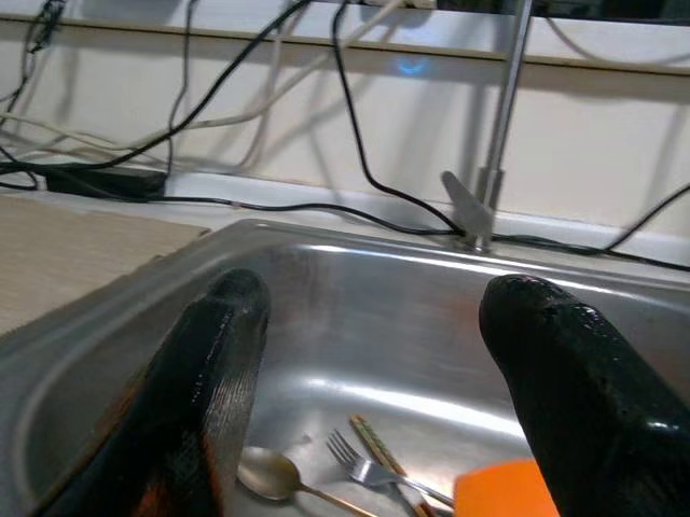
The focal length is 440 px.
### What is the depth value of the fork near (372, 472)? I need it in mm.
378 mm

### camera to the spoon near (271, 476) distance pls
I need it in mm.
353 mm

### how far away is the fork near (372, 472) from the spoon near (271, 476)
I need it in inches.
3.5 in

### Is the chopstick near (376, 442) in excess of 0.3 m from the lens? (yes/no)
Yes

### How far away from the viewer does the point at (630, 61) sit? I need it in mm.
420 mm

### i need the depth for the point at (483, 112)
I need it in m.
0.485 m

